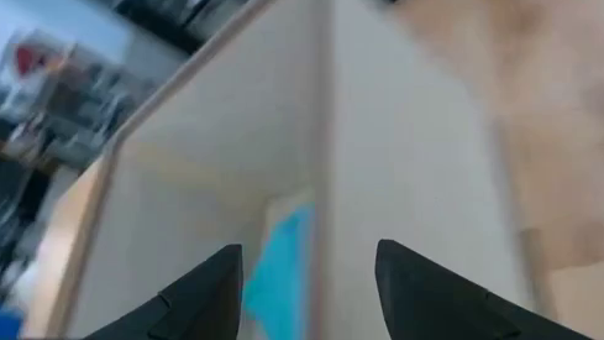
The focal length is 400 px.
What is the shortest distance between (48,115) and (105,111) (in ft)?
1.39

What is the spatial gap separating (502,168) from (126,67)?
3.68 metres

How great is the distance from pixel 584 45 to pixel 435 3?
0.576 feet

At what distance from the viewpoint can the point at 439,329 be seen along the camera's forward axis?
7.4cm

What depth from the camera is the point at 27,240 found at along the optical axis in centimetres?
228.3

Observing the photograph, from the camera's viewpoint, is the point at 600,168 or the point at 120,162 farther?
the point at 120,162

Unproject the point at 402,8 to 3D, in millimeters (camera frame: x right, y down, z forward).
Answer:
(116, -188, 483)

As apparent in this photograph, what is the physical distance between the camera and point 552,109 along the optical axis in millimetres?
306

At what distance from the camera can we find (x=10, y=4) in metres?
3.10

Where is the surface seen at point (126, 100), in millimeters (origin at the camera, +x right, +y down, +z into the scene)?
(-1514, -596, 3395)

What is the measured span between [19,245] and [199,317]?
278.8 centimetres

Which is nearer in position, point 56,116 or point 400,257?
point 400,257

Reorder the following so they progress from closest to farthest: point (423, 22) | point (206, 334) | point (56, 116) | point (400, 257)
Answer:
point (206, 334) → point (400, 257) → point (423, 22) → point (56, 116)

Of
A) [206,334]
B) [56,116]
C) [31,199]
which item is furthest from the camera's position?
[56,116]

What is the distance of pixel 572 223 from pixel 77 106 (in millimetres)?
3603

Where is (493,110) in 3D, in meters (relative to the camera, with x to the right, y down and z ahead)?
(0.157, -0.048, 0.341)

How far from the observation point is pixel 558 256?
0.864ft

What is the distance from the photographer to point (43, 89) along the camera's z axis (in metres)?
3.09

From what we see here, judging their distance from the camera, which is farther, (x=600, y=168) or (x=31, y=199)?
(x=31, y=199)

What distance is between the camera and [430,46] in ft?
1.39

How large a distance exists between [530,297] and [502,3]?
0.859 ft

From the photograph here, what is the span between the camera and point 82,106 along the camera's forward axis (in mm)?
3216

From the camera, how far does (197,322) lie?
6.1cm
